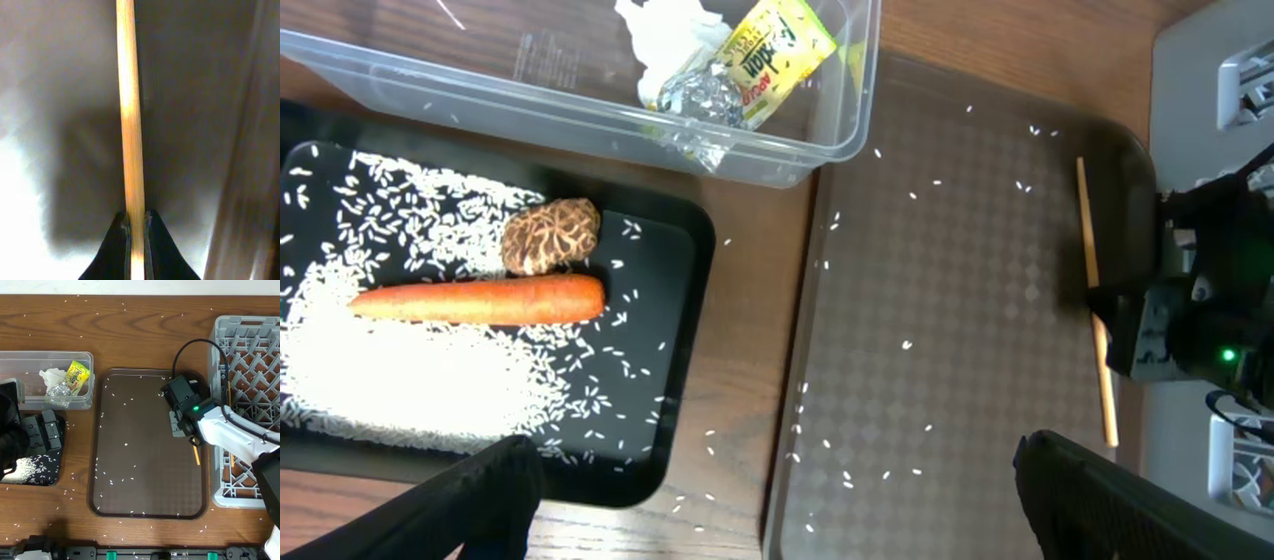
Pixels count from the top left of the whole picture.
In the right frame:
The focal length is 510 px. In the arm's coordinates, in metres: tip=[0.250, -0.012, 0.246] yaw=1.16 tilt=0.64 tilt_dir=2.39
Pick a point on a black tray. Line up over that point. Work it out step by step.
Black tray: at (670, 404)
Spot straight below the gripper: (686, 382)
Offset right in the picture ≈ -0.010 m
Offset up in the picture ≈ -0.015 m
Picture right, in the arm's axes = (cos(yaw), sin(yaw)) = (cos(1.16), sin(1.16)) = (0.399, 0.917)
Picture up, in the arm's axes = (-sin(yaw), cos(yaw)) = (-0.917, 0.399)
Move = offset right · picture right + offset up · picture up = -0.010 · (0.399, 0.917) + (-0.015) · (-0.917, 0.399) = (0.010, -0.015) m
Target = tip + move = (0.250, -0.012) + (0.010, -0.015) = (0.260, -0.027) m
Distance to move = √(0.010² + (-0.015)²) = 0.018 m
Lined up before moving (within 0.02 m)? 0.018 < 0.02, so yes
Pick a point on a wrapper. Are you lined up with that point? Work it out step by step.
Wrapper: at (686, 96)
Spot straight below the gripper: (686, 382)
Offset right in the picture ≈ -0.010 m
Offset up in the picture ≈ 0.173 m
Picture right, in the arm's axes = (cos(yaw), sin(yaw)) = (cos(1.16), sin(1.16)) = (0.399, 0.917)
Picture up, in the arm's axes = (-sin(yaw), cos(yaw)) = (-0.917, 0.399)
Move = offset right · picture right + offset up · picture up = -0.010 · (0.399, 0.917) + 0.173 · (-0.917, 0.399) = (-0.163, 0.060) m
Target = tip + move = (0.250, -0.012) + (-0.163, 0.060) = (0.087, 0.048) m
Distance to move = √((-0.163)² + 0.060²) = 0.174 m
Lined up (within 0.02 m)? 0.174 ≥ 0.02, so no
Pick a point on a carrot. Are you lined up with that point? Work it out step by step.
Carrot: at (475, 299)
Spot straight below the gripper: (686, 382)
Offset right in the picture ≈ -0.126 m
Offset up in the picture ≈ 0.047 m
Picture right, in the arm's axes = (cos(yaw), sin(yaw)) = (cos(1.16), sin(1.16)) = (0.399, 0.917)
Picture up, in the arm's axes = (-sin(yaw), cos(yaw)) = (-0.917, 0.399)
Move = offset right · picture right + offset up · picture up = -0.126 · (0.399, 0.917) + 0.047 · (-0.917, 0.399) = (-0.093, -0.097) m
Target = tip + move = (0.250, -0.012) + (-0.093, -0.097) = (0.157, -0.109) m
Distance to move = √((-0.093)² + (-0.097)²) = 0.134 m
Lined up (within 0.02 m)? 0.134 ≥ 0.02, so no
